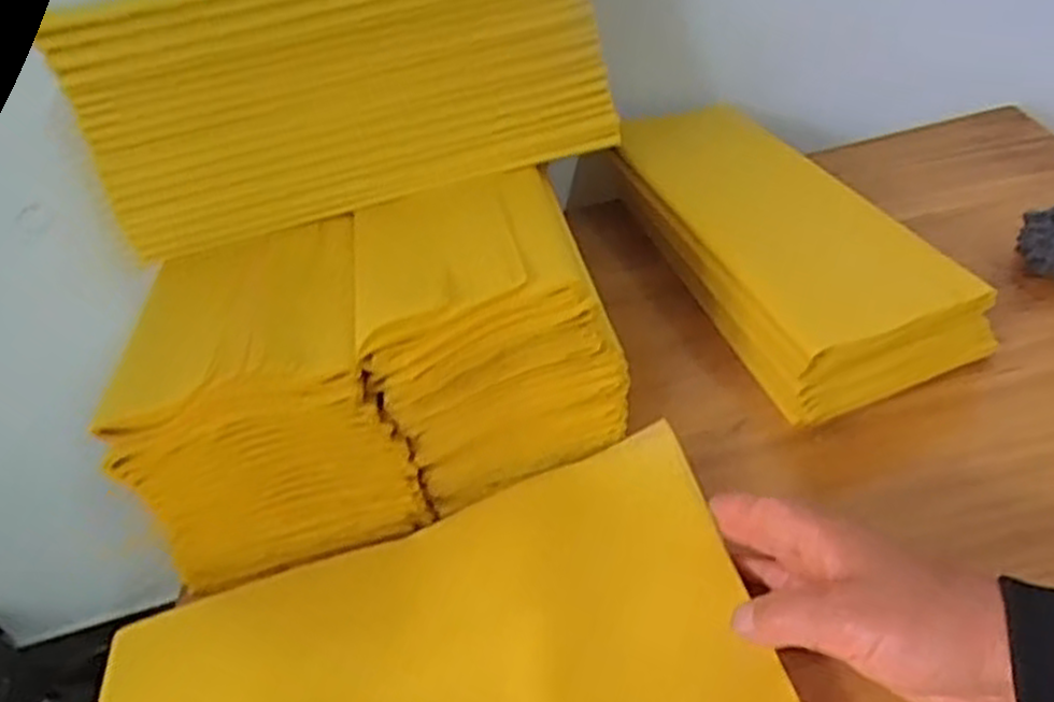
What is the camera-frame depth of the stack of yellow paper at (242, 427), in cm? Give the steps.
Opposite edges: (203, 259), (292, 566)
Physical size parallel to the image plane ≈ 19.1 cm
Apparent size = √((292 − 203)² + (566 − 259)²) = 320 px
Focal length ≈ 840 px
Distance = focal length × physical size / apparent size = 840 × 19.1 / 320 = 50.1 cm
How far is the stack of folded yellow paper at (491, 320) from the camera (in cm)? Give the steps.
Opposite edges: (420, 192), (539, 472)
Physical size parallel to the image plane ≈ 17.8 cm
Apparent size = √((539 − 420)² + (472 − 192)²) = 304 px
Distance = focal length × physical size / apparent size = 840 × 17.8 / 304 = 49.2 cm
